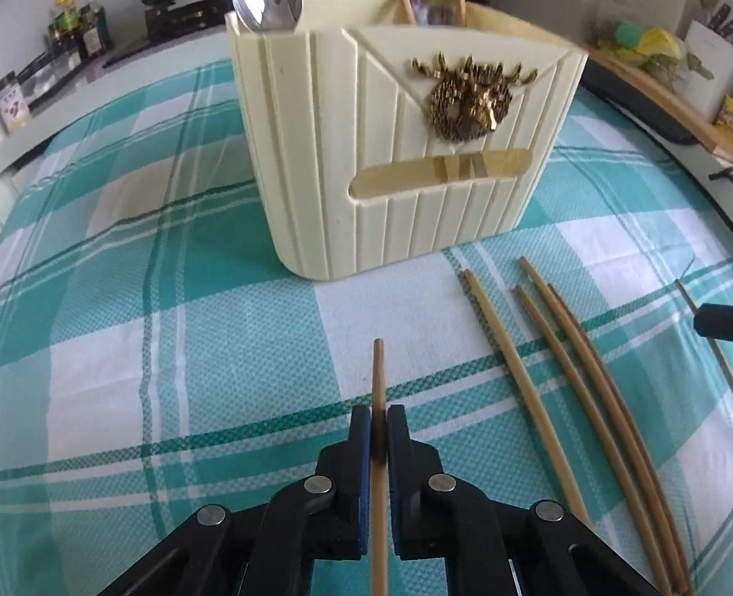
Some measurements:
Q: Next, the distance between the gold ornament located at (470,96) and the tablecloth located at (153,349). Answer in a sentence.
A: Taking depth into account, the gold ornament located at (470,96) and the tablecloth located at (153,349) are 187 mm apart.
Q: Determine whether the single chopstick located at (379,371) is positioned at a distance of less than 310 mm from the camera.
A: yep
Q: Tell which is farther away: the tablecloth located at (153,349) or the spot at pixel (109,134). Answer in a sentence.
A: Of the two, the tablecloth located at (153,349) and the spot at pixel (109,134), the farther is the spot at pixel (109,134).
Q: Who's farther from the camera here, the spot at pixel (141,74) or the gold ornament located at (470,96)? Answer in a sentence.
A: Checking the spot at pixel (141,74) against the gold ornament located at (470,96), the farther from the camera turns out to be the spot at pixel (141,74).
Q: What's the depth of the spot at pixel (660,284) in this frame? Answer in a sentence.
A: The spot at pixel (660,284) sits 194 mm from the camera.
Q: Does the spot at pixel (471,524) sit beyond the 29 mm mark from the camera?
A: yep
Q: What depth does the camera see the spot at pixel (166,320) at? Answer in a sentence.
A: The camera is separated from the spot at pixel (166,320) by 166 mm.
